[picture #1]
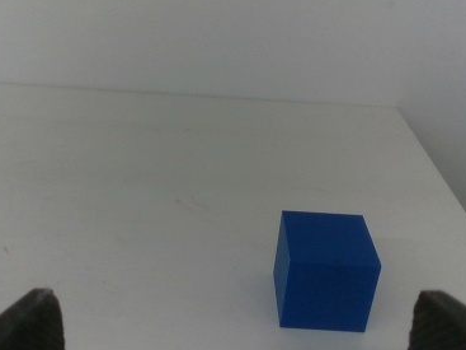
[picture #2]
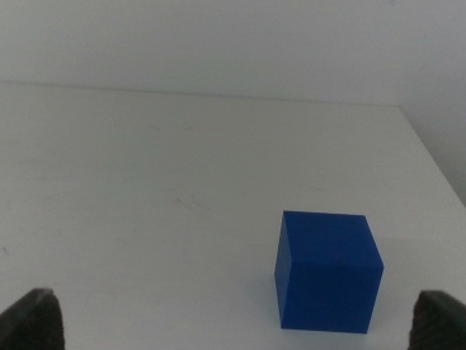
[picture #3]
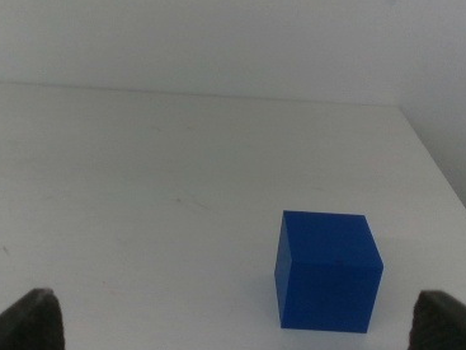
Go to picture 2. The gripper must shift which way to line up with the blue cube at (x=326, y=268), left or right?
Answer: right
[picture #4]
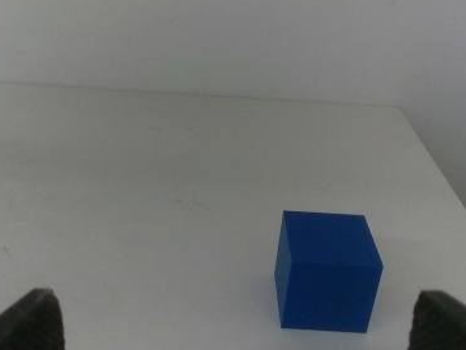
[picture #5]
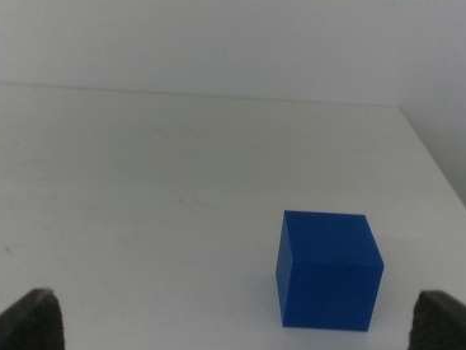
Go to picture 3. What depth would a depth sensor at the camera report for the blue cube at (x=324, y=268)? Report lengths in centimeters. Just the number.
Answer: 31.5
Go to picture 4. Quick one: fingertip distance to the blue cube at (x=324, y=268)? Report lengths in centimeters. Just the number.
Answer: 20.6
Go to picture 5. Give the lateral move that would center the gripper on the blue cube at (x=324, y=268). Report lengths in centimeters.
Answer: right by 5.6
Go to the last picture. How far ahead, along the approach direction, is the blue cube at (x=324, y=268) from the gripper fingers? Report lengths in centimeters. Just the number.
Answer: 17.9
